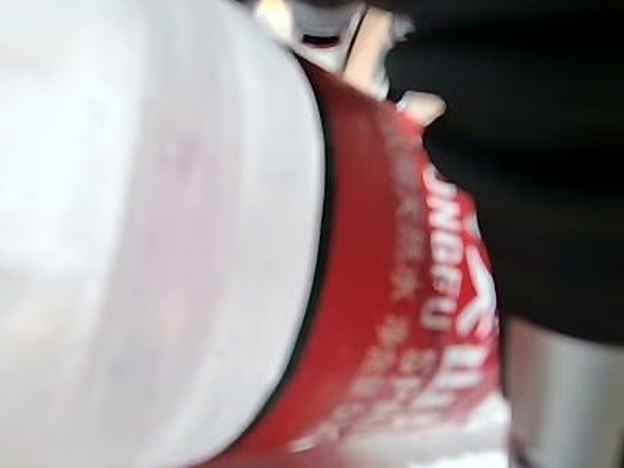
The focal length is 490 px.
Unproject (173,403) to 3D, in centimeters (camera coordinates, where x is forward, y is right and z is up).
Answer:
(6.0, -1.8, -2.2)

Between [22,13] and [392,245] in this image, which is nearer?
[22,13]

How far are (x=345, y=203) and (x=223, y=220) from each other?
0.021 meters

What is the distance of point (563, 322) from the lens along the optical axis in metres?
0.061

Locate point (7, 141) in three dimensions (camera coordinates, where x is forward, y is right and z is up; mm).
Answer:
(49, -30, 9)

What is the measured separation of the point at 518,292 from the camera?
63 millimetres

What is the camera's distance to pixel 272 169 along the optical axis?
0.066 metres

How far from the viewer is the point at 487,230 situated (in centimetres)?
6.3

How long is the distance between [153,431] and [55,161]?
35mm

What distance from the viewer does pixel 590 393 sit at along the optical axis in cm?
6.4

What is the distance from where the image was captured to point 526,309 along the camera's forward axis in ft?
0.209

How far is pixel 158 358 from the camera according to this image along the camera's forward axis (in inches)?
2.27

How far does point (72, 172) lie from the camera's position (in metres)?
0.050

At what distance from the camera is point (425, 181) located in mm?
84

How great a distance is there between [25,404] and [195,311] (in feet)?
0.070

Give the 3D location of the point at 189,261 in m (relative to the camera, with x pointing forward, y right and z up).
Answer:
(0.058, -0.015, -0.003)

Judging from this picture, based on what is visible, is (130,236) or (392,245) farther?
(392,245)

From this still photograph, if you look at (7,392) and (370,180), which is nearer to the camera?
(7,392)

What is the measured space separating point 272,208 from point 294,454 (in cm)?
6.1

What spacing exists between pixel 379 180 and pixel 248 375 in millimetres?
36

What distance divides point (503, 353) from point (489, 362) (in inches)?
0.75
